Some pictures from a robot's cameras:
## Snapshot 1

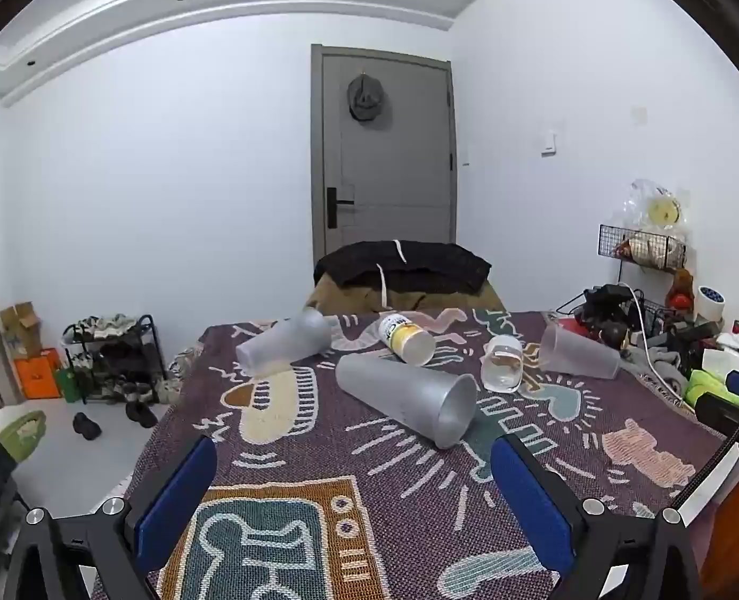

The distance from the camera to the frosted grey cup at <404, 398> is 34.9 centimetres.
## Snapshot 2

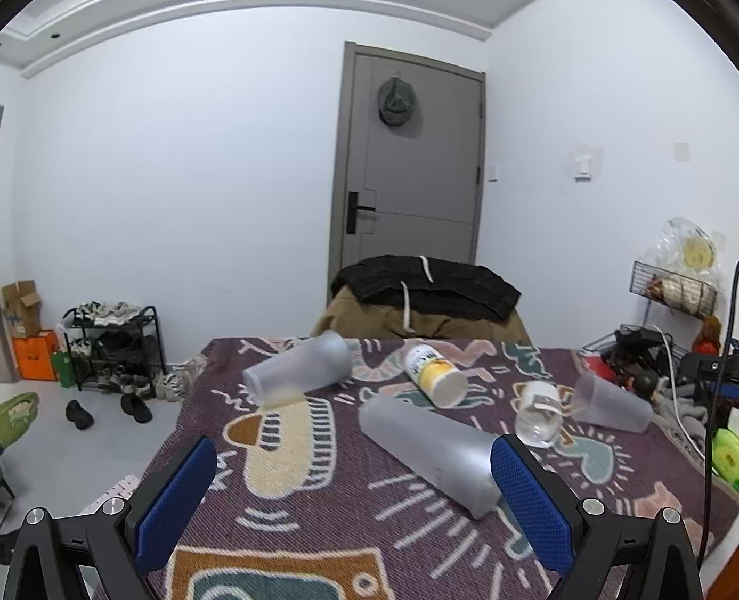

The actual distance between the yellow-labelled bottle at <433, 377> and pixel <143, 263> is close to 180.1 centimetres.
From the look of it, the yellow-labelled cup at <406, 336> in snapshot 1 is 52.6 centimetres from the camera.
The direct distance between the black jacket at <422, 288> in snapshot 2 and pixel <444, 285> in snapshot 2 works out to 6.0 centimetres.
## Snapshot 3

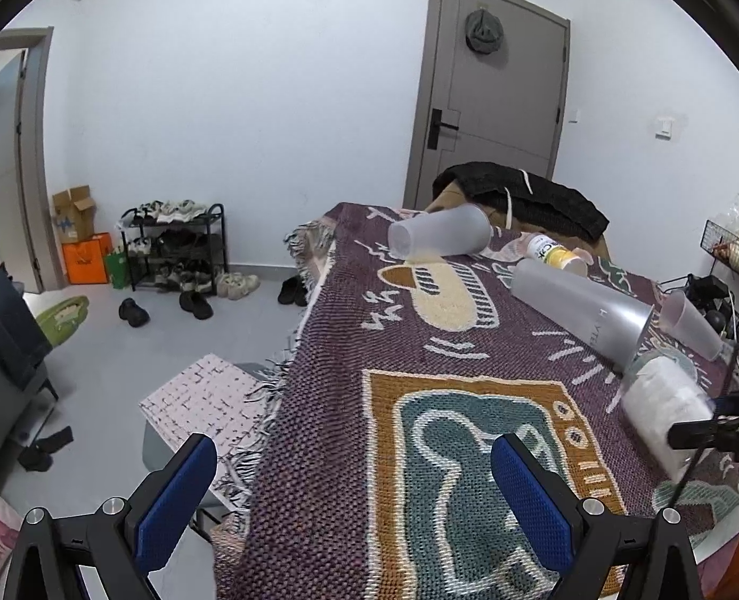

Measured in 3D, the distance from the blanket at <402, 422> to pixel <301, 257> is 40.4 centimetres.
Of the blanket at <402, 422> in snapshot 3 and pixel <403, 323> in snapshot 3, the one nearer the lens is the blanket at <402, 422> in snapshot 3.
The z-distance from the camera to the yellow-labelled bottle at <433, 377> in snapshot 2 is 45.8 centimetres.
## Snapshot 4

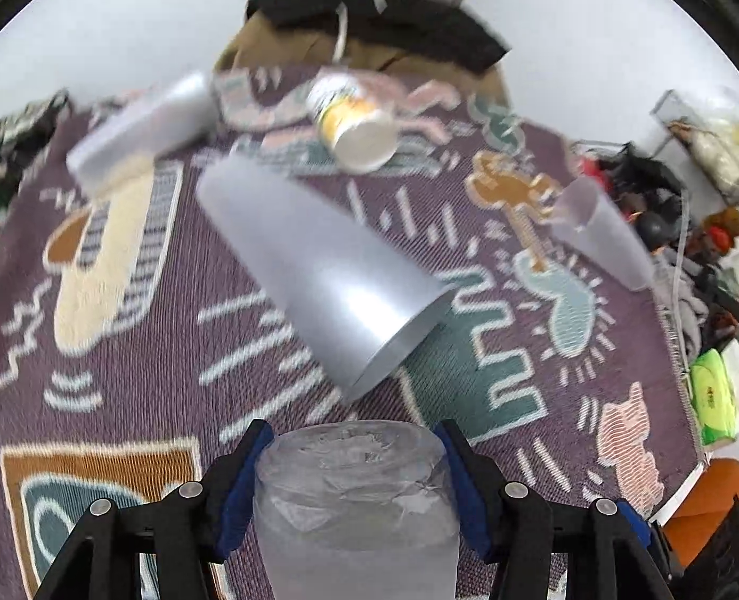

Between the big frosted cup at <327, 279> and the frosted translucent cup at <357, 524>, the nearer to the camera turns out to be the frosted translucent cup.
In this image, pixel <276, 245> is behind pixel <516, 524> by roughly 11.3 centimetres.
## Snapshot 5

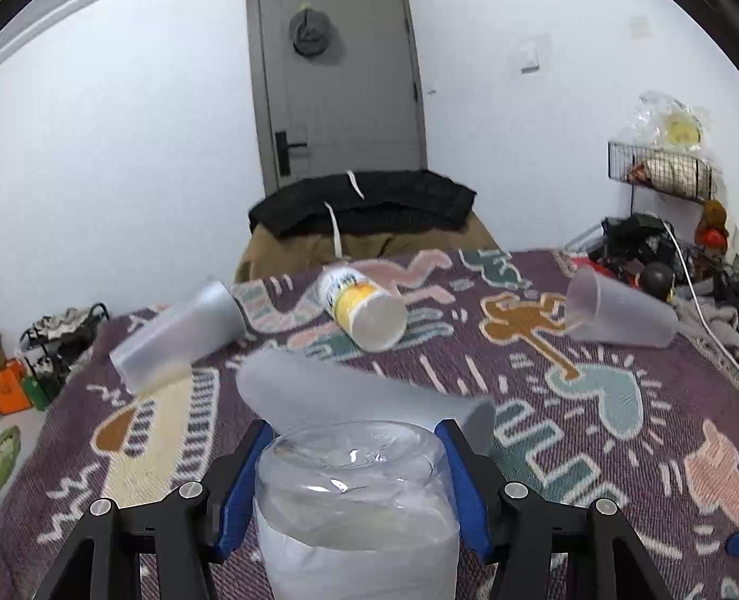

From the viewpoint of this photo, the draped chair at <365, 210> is 68.2 centimetres away.
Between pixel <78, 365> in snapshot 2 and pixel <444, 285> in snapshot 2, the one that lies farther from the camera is pixel <78, 365> in snapshot 2.
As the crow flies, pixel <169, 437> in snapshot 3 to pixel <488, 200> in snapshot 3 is 88.6 centimetres.
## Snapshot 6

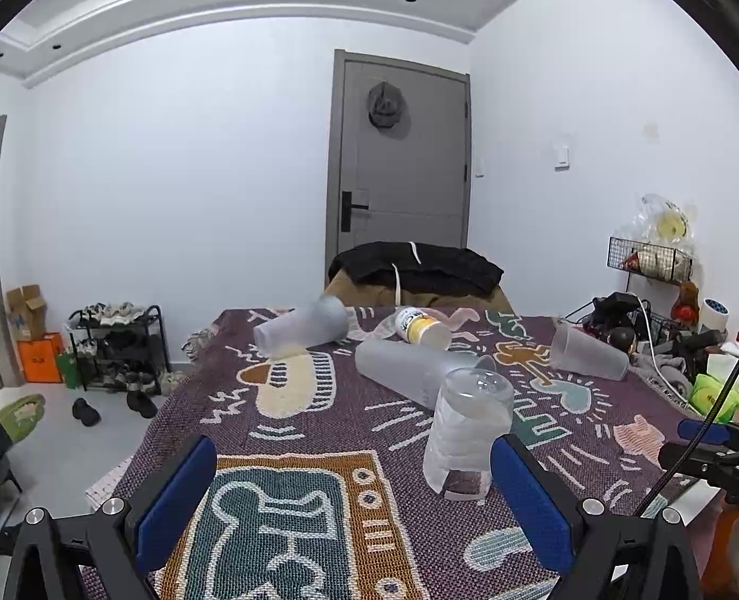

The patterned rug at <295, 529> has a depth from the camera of 19.6 centimetres.
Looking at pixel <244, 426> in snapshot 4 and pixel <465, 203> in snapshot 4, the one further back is pixel <465, 203> in snapshot 4.
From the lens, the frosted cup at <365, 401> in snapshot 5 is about 16.6 centimetres away.
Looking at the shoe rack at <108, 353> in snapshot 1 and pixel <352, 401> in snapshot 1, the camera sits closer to pixel <352, 401> in snapshot 1.
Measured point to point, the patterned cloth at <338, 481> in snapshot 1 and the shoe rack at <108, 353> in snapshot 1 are 191.6 centimetres apart.
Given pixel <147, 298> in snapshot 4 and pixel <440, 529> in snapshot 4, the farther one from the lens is pixel <147, 298> in snapshot 4.
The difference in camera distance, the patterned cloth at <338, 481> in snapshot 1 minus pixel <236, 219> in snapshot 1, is -140.8 centimetres.
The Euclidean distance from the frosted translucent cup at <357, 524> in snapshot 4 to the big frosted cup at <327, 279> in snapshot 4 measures 10.8 centimetres.
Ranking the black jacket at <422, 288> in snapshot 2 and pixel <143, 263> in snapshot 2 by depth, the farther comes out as pixel <143, 263> in snapshot 2.
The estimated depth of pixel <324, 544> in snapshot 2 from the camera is 22.3 centimetres.
